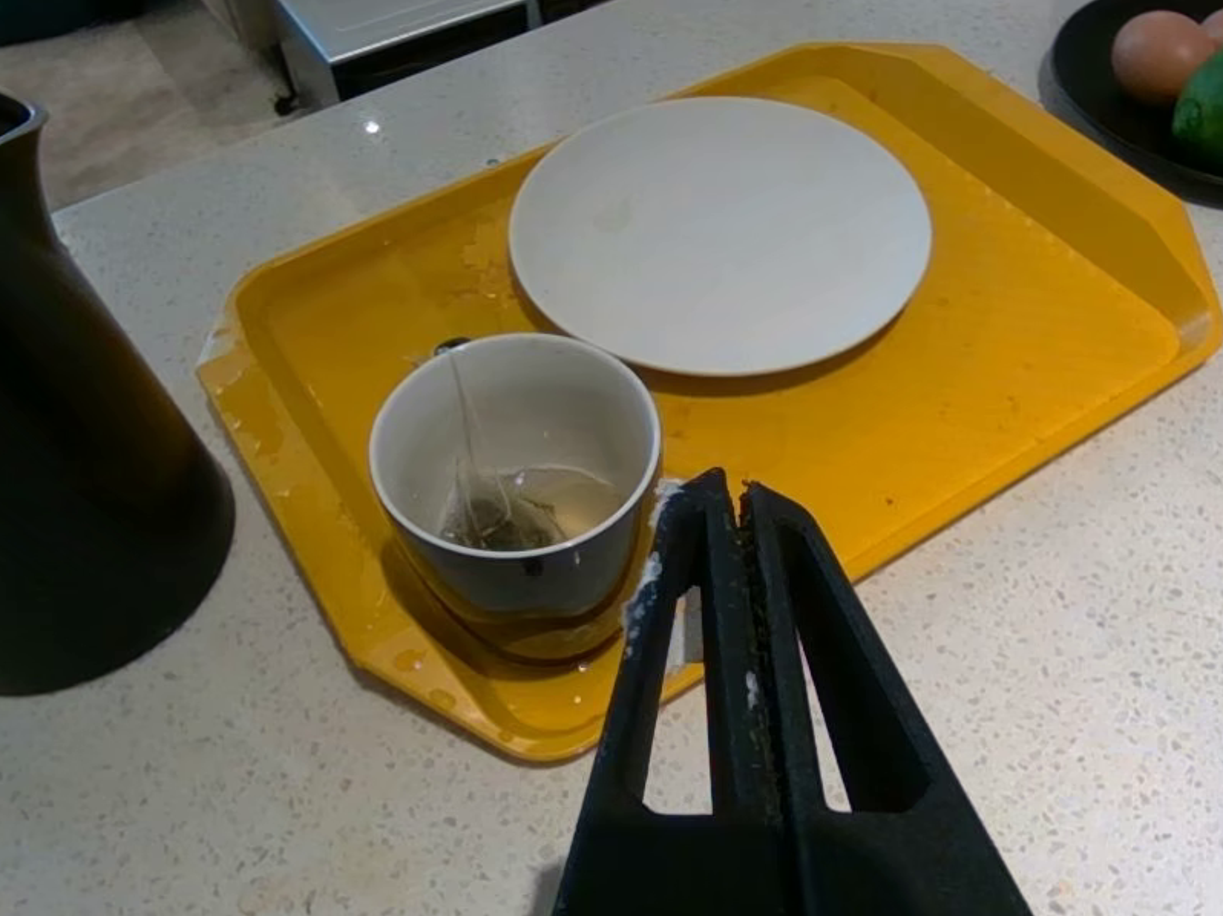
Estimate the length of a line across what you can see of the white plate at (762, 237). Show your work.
Physical size ≈ 20.2 cm
Opposite edges: (509, 237), (931, 237)
Size in the image = 931 − 509 = 422 px
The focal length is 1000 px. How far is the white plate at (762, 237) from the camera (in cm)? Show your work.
Distance = focal length × physical size / size in the image = 1000 × 20.2 / 422 = 47.9 cm
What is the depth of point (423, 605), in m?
0.360
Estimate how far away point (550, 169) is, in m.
0.504
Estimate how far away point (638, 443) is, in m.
0.325
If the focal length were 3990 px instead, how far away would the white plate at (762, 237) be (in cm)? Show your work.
Distance = focal length × physical size / size in the image = 3990 × 20.2 / 422 = 191.0 cm
